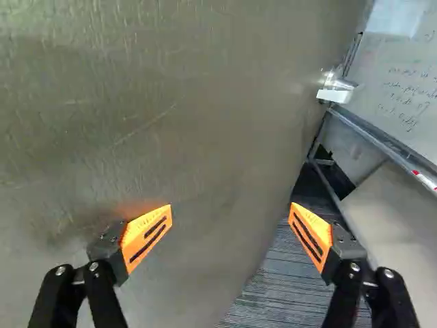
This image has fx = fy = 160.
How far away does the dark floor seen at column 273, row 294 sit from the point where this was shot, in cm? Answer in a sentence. Measured from the camera, the dark floor seen at column 273, row 294 is 87.4 cm away.
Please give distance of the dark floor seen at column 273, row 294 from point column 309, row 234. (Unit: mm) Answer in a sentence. A straight line from the dark floor seen at column 273, row 294 to point column 309, row 234 would be 979 mm long.
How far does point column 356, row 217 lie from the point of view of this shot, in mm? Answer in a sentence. The z-distance from the camera to point column 356, row 217 is 1206 mm.
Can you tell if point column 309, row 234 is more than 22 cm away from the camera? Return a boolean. False
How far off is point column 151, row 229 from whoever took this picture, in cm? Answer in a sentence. The range from the camera to point column 151, row 229 is 15.3 cm.
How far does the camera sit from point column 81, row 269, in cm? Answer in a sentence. Point column 81, row 269 sits 10.7 cm from the camera.
